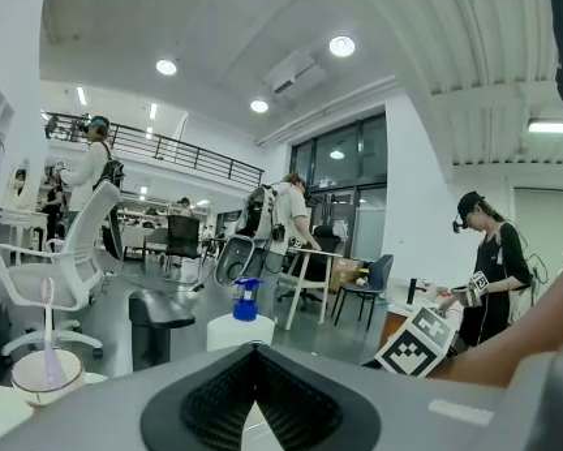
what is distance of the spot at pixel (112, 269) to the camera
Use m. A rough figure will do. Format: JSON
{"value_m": 2.2}
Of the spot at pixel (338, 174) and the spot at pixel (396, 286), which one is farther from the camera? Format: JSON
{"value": "spot at pixel (338, 174)"}
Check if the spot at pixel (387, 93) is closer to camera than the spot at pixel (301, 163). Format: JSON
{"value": true}
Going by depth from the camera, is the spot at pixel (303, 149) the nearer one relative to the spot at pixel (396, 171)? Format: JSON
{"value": false}
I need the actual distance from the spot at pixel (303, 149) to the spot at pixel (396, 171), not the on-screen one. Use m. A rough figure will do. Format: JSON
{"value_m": 3.4}
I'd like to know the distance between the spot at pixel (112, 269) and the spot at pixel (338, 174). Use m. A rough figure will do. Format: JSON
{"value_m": 5.5}
